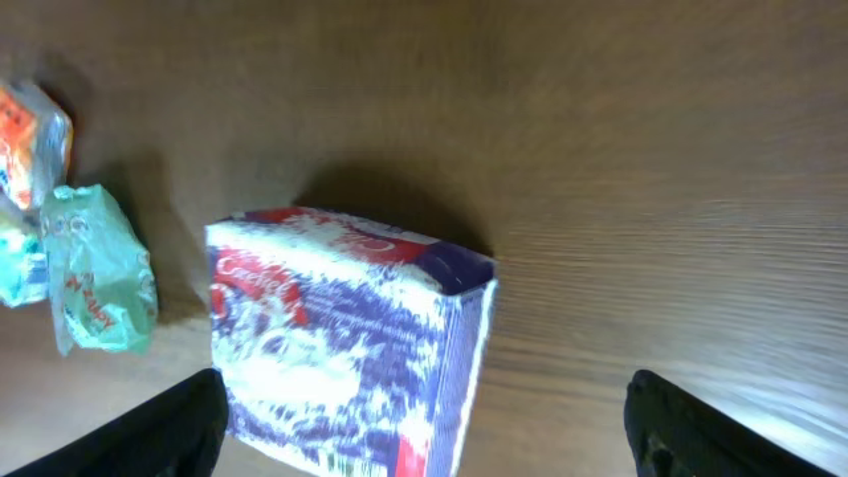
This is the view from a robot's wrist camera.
**Question:** How far must the fingertips go to be at the green packet @ (98, 259)? Roughly is fine.
**Answer:** 27 cm

